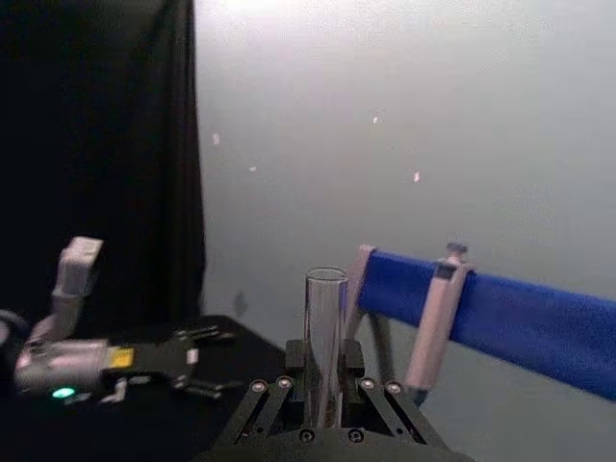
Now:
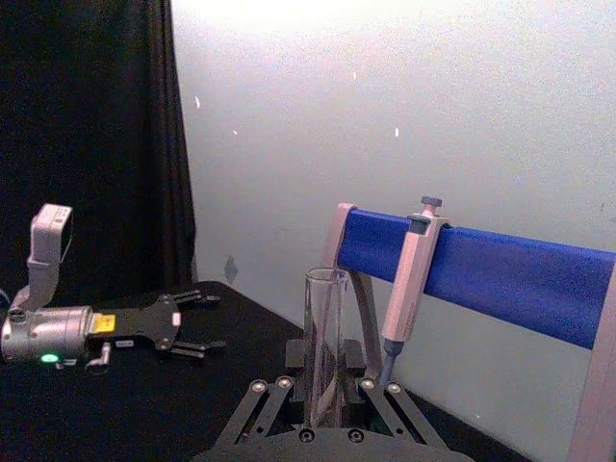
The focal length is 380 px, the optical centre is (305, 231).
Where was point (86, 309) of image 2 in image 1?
[104, 342]
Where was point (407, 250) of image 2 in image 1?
[433, 296]
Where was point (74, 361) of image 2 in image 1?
[88, 395]
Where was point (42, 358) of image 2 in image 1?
[56, 392]
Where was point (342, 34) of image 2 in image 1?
[363, 81]
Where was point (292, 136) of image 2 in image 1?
[309, 175]
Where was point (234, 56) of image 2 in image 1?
[255, 97]
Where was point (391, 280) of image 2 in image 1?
[415, 325]
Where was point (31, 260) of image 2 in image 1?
[56, 292]
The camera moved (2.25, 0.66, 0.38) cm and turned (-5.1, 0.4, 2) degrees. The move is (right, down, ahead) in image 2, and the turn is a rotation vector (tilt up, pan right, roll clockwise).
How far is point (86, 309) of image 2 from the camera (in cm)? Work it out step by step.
In image 1: (104, 342)
Lens distortion: small
With the camera's turn undone = (104, 342) rotated by (5.1, -0.4, -2) degrees = (108, 313)
Parallax in x = 108 − 86 = 22 px
Pixels from centre = 108 − 305 = -197 px
Depth = (focal length × move right − pixels from centre × move ahead) ÷ parallax = (380 × 2.25 − (-197) × 0.38) ÷ 22 = (855 − (-74.86)) ÷ 22 = 929.86 ÷ 22 = 42.3 cm
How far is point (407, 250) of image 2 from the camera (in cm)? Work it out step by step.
In image 1: (433, 296)
Lens distortion: small
With the camera's turn undone = (433, 296) rotated by (5.1, -0.4, -2) degrees = (430, 257)
Parallax in x = 430 − 407 = 23 px
Pixels from centre = 430 − 305 = 125 px
Depth = (focal length × move right − pixels from centre × move ahead) ÷ parallax = (380 × 2.25 − 125 × 0.38) ÷ 23 = (855 − 47.5) ÷ 23 = 807.5 ÷ 23 = 35.1 cm
